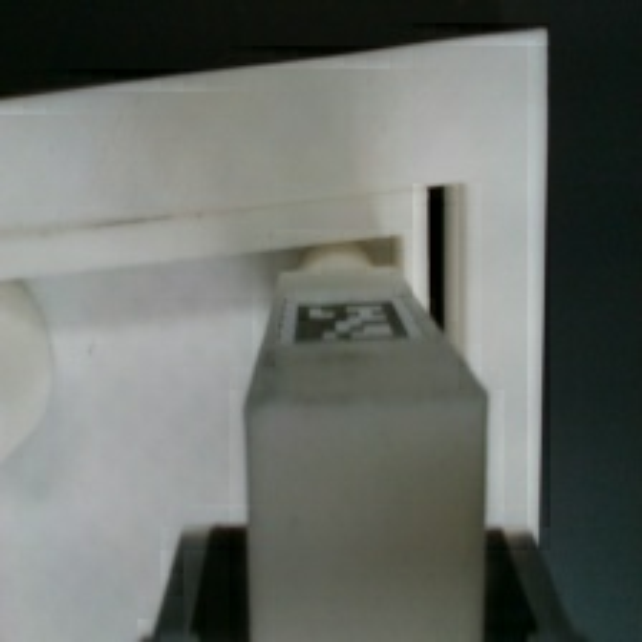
Query: Which is nearer to the camera, would you say: pixel column 96, row 457 or pixel column 107, row 210? Reply in plain English.
Result: That's pixel column 107, row 210.
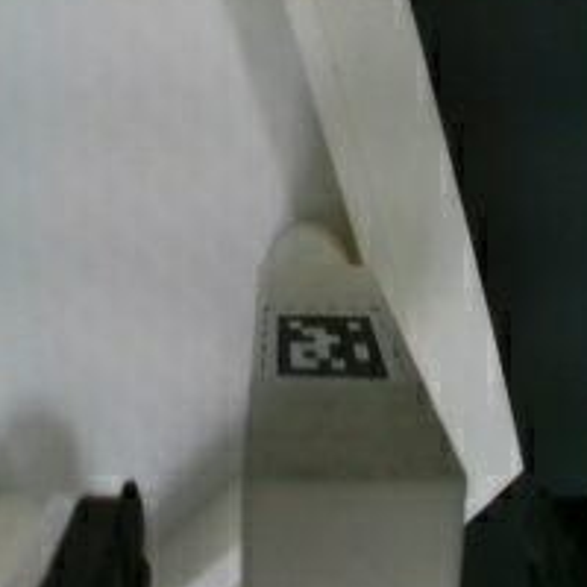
Query: Which is nearer to the camera, would you say: pixel column 83, row 177 or pixel column 435, row 124? Reply in plain English.
Result: That's pixel column 435, row 124.
